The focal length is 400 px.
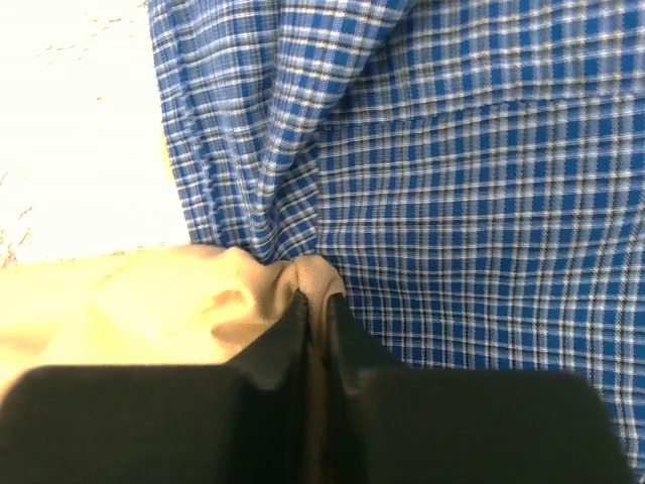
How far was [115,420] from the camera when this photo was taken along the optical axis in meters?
0.03

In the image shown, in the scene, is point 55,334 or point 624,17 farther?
point 55,334

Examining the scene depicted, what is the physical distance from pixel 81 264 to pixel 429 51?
186mm

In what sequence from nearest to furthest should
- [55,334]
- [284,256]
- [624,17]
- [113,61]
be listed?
1. [624,17]
2. [284,256]
3. [113,61]
4. [55,334]

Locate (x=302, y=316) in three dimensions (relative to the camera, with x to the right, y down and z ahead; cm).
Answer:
(-0.6, 2.0, 11.3)

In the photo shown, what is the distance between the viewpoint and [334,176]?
5.20 inches

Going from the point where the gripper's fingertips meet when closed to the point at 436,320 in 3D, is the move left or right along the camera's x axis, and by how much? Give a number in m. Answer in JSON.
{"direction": "right", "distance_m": 0.039}

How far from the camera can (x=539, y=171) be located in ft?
0.36

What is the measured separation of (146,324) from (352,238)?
9.6 cm

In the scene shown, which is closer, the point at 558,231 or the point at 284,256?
the point at 558,231

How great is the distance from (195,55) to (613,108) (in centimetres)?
12.6

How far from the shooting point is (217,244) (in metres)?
0.16

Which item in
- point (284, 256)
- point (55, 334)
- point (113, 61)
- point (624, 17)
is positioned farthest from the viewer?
point (55, 334)

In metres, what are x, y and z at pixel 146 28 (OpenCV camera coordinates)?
(-0.074, -0.091, 0.165)

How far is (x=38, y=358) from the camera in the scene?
202 mm

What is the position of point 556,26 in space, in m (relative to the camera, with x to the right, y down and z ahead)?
(0.060, -0.056, 0.100)

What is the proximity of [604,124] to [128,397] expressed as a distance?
12.0 centimetres

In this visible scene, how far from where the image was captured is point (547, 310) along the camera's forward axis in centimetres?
11.4

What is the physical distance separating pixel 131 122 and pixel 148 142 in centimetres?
1.2

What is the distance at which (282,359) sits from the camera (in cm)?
8.2

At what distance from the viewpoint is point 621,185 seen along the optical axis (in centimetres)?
10.2

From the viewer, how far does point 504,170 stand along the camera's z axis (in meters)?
0.11

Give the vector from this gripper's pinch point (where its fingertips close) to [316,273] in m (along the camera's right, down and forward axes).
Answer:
(-0.001, -0.010, -0.012)

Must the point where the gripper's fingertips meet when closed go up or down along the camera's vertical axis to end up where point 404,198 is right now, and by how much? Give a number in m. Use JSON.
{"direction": "up", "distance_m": 0.034}

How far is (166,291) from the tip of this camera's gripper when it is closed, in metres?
0.06

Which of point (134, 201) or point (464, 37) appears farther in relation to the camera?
point (134, 201)
